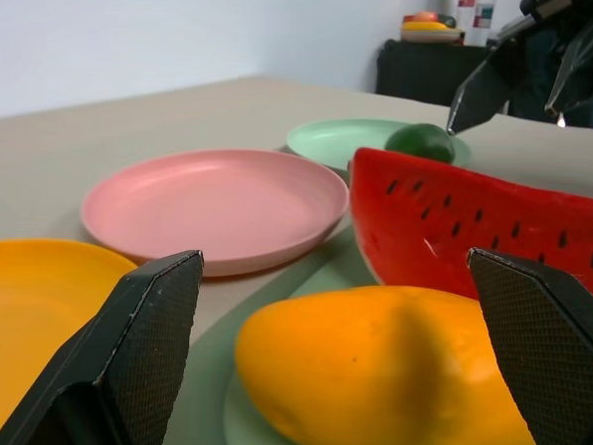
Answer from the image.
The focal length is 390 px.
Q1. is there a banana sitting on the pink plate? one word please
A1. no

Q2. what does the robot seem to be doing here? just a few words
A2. sorting toy fruit onto plates

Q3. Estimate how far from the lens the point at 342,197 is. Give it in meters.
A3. 0.305

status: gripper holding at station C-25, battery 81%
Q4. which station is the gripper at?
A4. station C-25

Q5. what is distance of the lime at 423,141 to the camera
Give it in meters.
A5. 0.341

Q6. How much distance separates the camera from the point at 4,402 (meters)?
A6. 0.161

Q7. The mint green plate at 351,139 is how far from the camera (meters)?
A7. 0.488

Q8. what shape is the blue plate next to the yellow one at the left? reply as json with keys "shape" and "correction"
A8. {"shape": "round", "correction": "the plate next to the yellow one is pink, not blue"}

